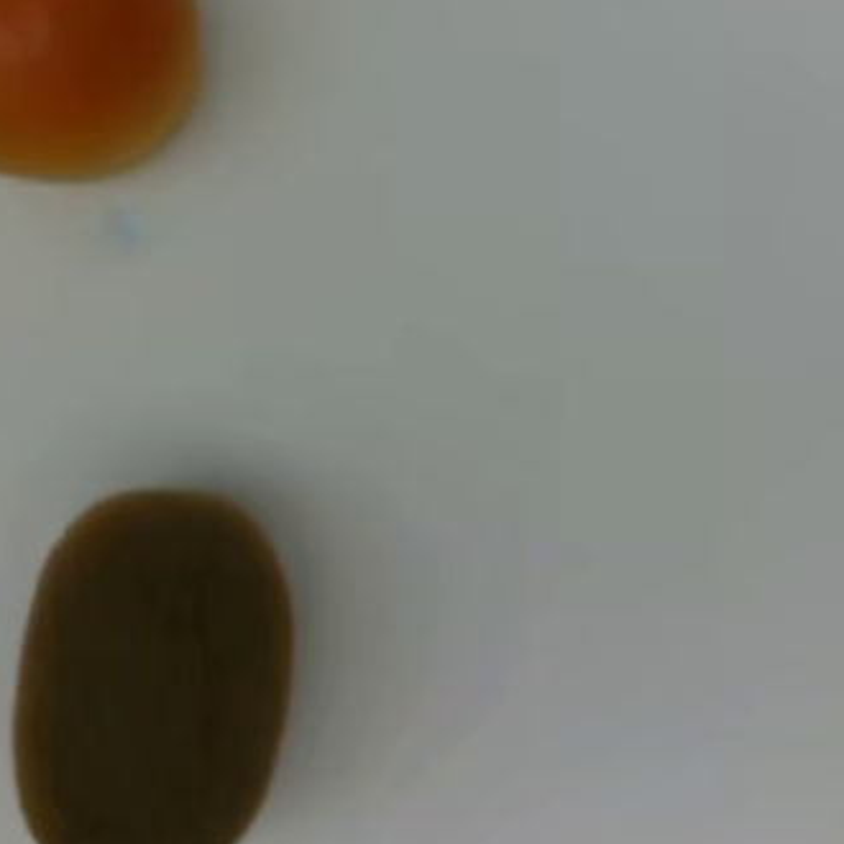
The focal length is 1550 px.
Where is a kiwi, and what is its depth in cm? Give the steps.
Pixel: (159, 625)
Edges: (22, 670), (284, 703)
Size in the image = √((284 - 22)² + (703 - 670)²) = 264 px
True size ≈ 5.1 cm
Depth = focal length · true size / size in the image = 1550 · 5.1 / 264 = 29.9 cm
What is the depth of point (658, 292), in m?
0.36
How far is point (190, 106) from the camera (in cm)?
35.7
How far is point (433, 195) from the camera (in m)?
0.36
